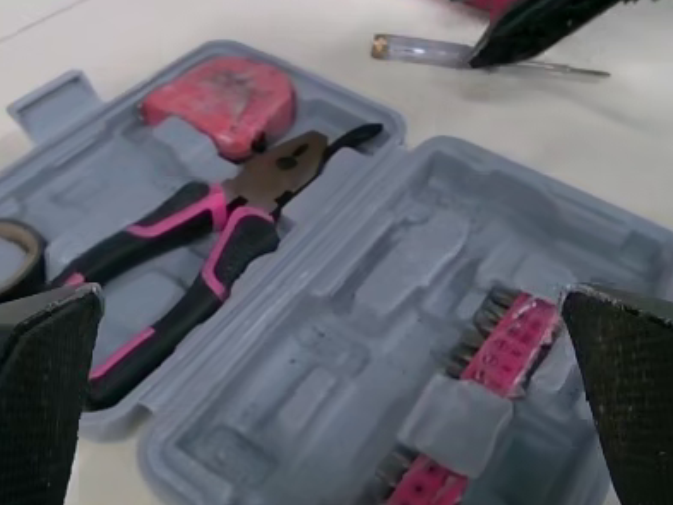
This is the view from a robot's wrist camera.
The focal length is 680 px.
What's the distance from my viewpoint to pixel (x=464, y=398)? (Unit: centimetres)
22.2cm
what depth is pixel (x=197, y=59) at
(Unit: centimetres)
33.4cm
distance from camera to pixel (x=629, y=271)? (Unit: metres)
0.276m
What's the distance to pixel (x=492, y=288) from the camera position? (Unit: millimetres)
257mm
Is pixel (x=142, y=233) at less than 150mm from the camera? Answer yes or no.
No
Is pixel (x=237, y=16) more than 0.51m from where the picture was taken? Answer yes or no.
No
